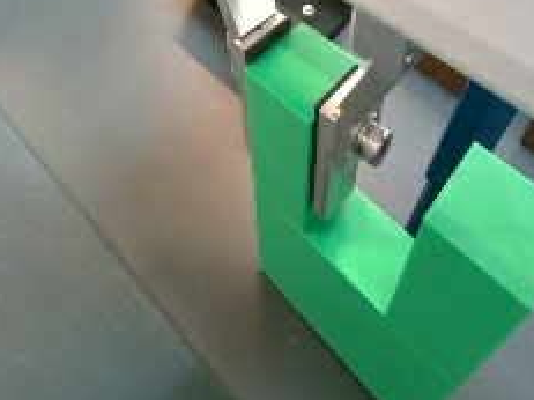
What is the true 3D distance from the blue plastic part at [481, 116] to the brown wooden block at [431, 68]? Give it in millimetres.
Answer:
148 mm
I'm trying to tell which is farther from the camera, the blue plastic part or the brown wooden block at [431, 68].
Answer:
the brown wooden block
